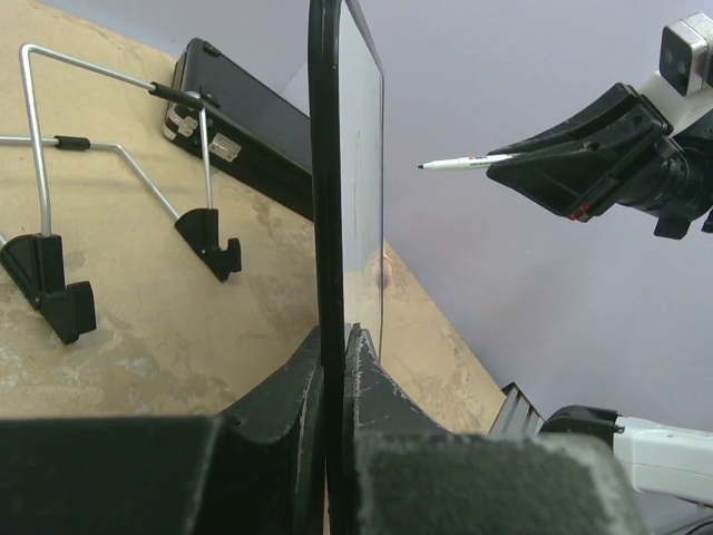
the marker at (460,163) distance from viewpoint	14.2 inches.
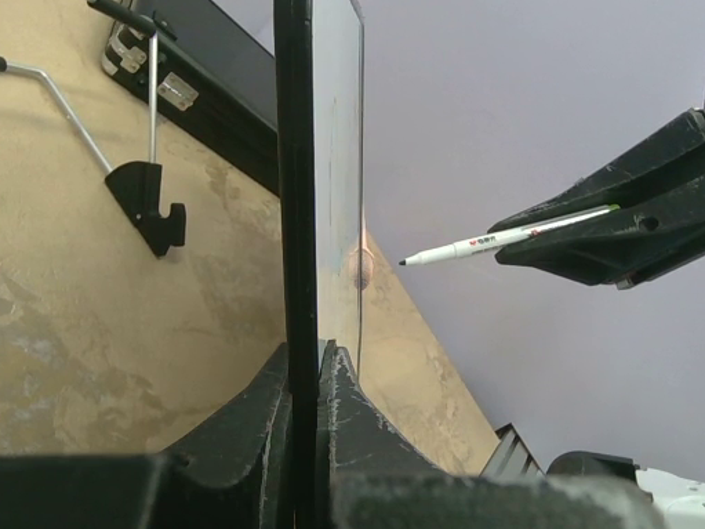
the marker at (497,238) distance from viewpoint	12.3 inches.
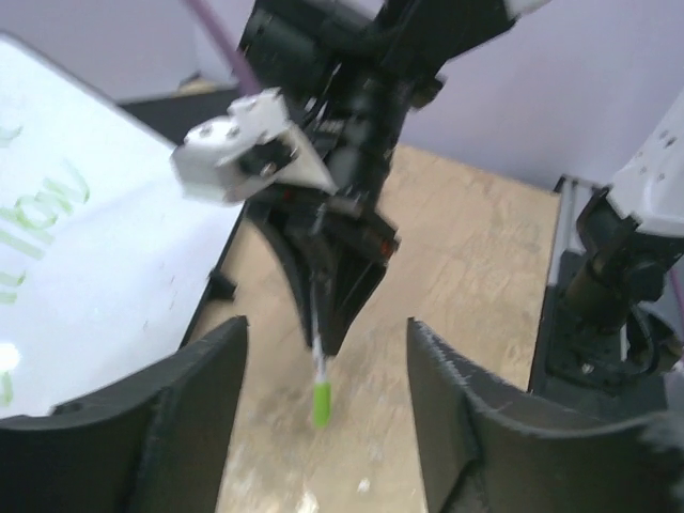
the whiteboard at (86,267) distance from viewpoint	13.5 inches.
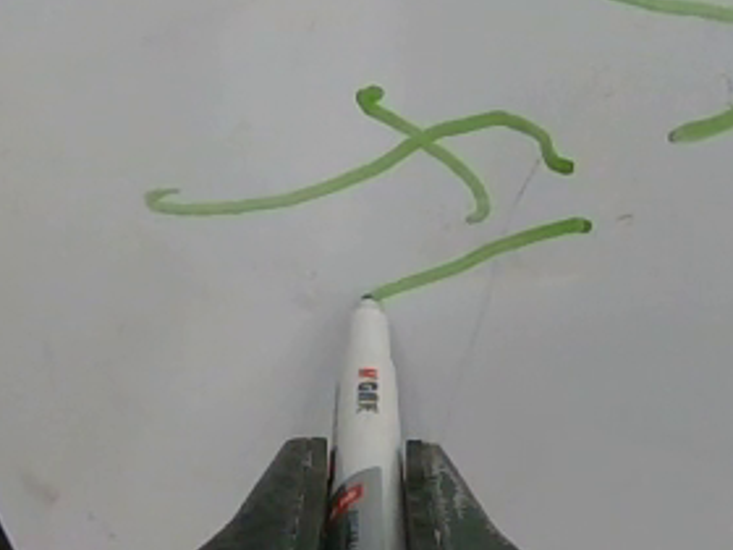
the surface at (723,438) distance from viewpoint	6.6 inches.
